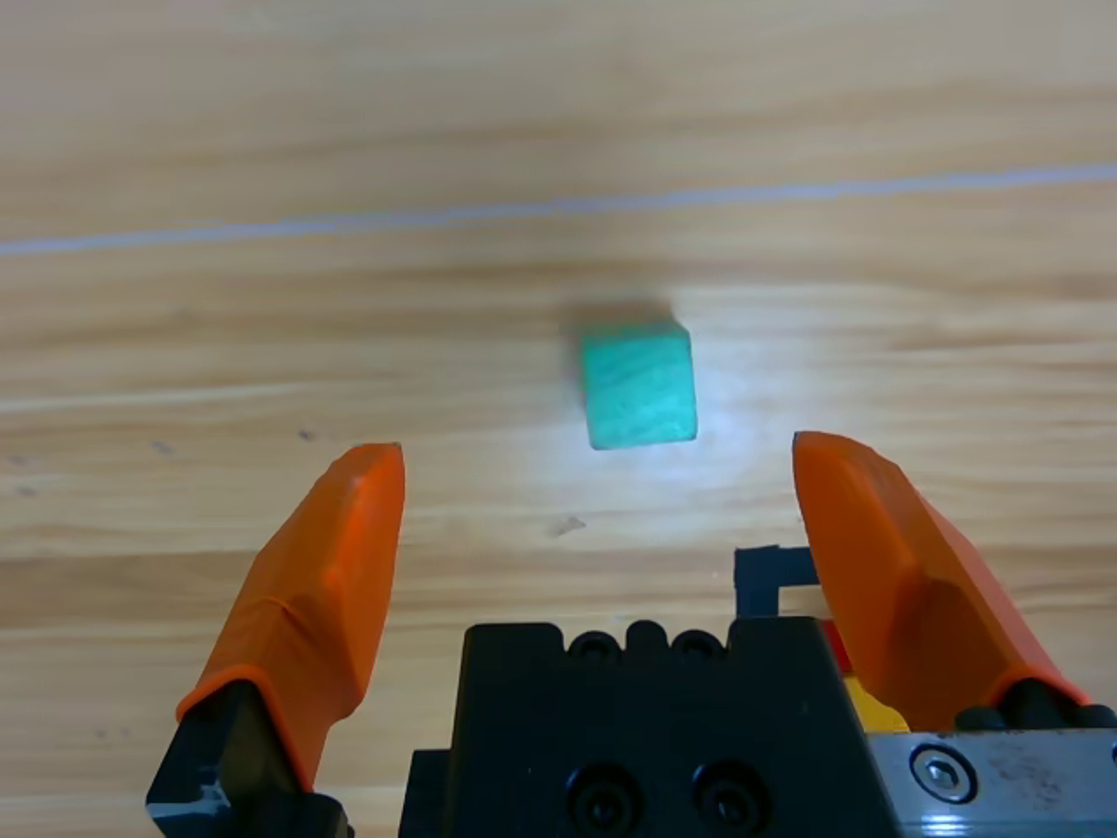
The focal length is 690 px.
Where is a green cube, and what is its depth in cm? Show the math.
Position in the image: (636, 388)
Endpoints: (585, 390), (693, 381)
Apparent size = √((693 − 585)² + (390 − 381)²) = 108 px
True size ≈ 3.9 cm
Distance = focal length × true size / apparent size = 690 × 3.9 / 108 = 24.9 cm
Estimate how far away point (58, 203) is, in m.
0.28
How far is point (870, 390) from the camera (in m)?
0.29
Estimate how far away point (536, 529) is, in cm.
31.2
